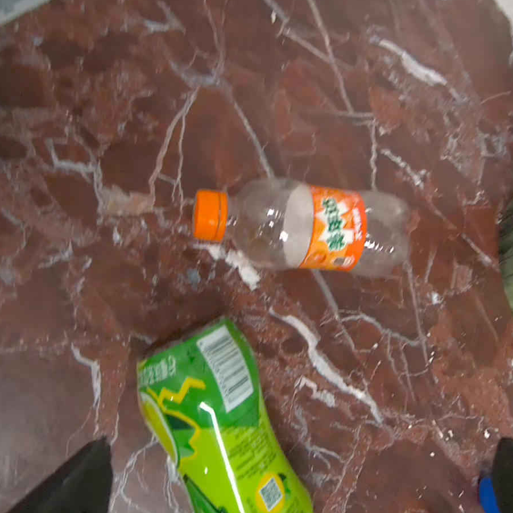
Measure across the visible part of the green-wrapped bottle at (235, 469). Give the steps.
True size: about 5.4 cm
Edge pixels: (187, 489), (282, 451)
Size in the image = sqrt((282 - 187)^2 + (489 - 451)^2) = 102 px
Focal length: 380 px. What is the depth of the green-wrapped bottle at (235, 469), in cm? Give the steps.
Distance = focal length * true size / size in the image = 380 * 5.4 / 102 = 20.1 cm
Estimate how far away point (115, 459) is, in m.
0.233
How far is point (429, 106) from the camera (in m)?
0.402
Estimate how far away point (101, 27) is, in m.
0.281
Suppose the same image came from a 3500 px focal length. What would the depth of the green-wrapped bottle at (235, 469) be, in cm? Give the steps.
Distance = focal length * true size / size in the image = 3500 * 5.4 / 102 = 185.3 cm
